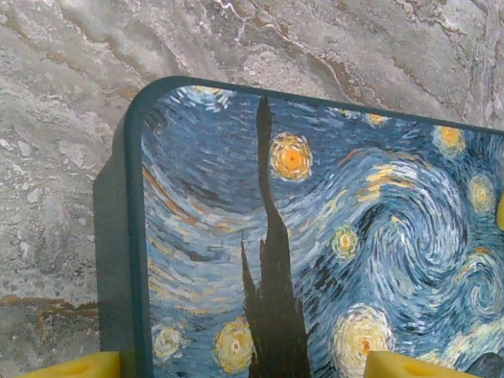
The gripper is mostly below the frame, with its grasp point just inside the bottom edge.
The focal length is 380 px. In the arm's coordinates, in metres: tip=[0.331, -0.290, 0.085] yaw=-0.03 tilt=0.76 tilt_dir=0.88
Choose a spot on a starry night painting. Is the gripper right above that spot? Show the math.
Starry night painting: pixel (320, 235)
Going straight down, the gripper lands at: (246, 372)
Gap right in the picture ≈ 0.017 m
Gap up in the picture ≈ 0.034 m
Picture right, in the arm's axes = (cos(yaw), sin(yaw)) = (cos(-0.03), sin(-0.03)) = (1.000, -0.030)
Picture up, in the arm's axes = (-sin(yaw), cos(yaw)) = (0.030, 1.000)
Move = gap right * picture right + gap up * picture up = 0.017 * (1.000, -0.030) + 0.034 * (0.030, 1.000) = (0.018, 0.033) m
New position = tip + move = (0.331, -0.290) + (0.018, 0.033) = (0.349, -0.257) m
Length of the move = sqrt(0.018^2 + 0.033^2) = 0.038 m
Lined up (within 0.02 m)? 0.038 >= 0.02, so no
